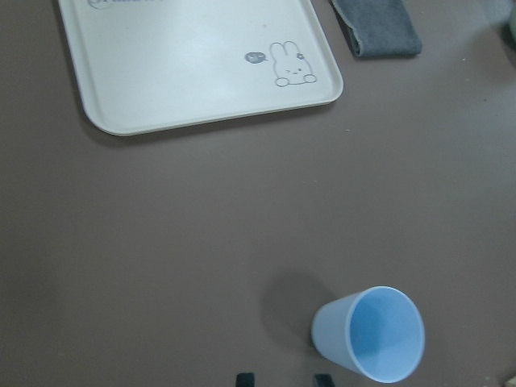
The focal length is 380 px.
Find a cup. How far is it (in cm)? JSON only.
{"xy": [369, 330], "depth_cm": 37.7}
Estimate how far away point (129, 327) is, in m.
0.324
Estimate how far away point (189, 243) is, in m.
0.363
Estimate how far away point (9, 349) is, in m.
0.290
